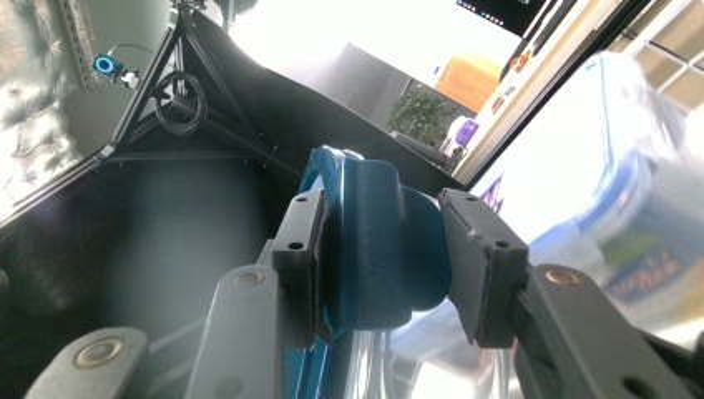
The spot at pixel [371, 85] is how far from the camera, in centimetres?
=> 464.4
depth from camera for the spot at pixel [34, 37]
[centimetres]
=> 233.1
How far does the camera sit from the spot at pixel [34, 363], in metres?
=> 1.107
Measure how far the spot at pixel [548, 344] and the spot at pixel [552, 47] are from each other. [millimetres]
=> 1456
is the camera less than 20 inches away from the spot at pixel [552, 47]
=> No.
